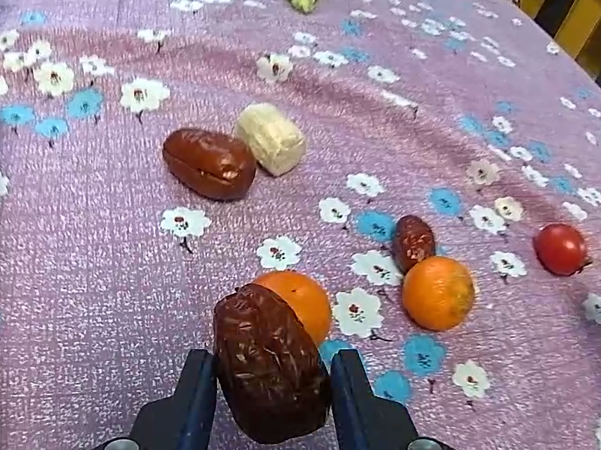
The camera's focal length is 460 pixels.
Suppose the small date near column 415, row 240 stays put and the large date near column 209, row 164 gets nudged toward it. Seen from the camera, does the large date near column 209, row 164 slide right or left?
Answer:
right
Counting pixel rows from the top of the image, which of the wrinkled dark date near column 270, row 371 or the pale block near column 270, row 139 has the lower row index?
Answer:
the pale block
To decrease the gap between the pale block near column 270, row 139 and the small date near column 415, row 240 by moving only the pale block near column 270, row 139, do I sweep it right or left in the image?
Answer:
right
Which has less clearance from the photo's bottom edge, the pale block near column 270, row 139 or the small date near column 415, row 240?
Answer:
the small date
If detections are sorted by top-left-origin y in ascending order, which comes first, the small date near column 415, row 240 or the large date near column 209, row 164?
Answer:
the large date
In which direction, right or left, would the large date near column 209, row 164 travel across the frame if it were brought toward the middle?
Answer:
right
